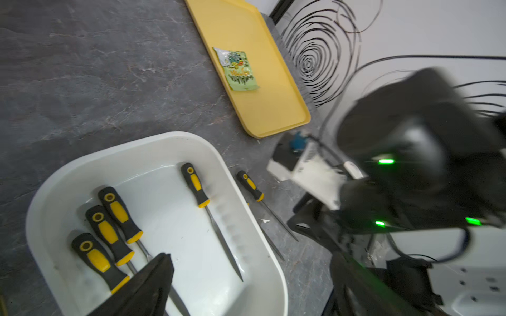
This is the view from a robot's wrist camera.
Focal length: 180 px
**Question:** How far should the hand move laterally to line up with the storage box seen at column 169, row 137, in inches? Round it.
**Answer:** left by 3

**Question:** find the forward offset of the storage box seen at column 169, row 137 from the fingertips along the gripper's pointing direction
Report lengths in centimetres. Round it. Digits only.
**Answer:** 12

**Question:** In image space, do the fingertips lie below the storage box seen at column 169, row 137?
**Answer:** yes

